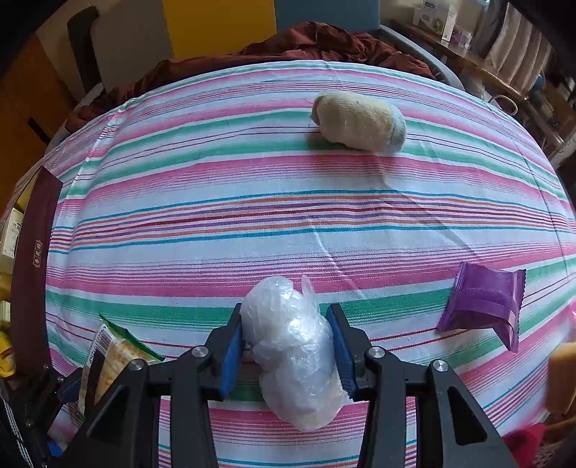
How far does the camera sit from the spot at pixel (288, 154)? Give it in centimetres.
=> 16.5 centimetres
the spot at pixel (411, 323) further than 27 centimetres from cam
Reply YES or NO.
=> NO
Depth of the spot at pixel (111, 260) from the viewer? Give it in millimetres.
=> 137 millimetres
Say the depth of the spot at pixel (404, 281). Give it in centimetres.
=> 12.5 centimetres
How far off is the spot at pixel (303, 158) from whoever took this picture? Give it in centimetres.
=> 16.3 centimetres
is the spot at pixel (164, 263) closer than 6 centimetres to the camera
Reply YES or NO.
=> NO
